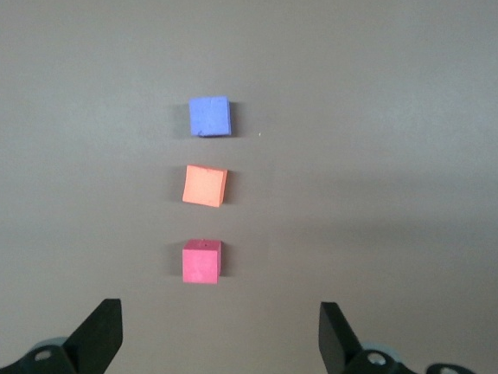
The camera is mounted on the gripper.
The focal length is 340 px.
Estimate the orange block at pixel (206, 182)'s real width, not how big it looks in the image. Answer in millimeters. Probably around 64 mm.
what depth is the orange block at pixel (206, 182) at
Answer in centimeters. Approximately 55.2 cm.
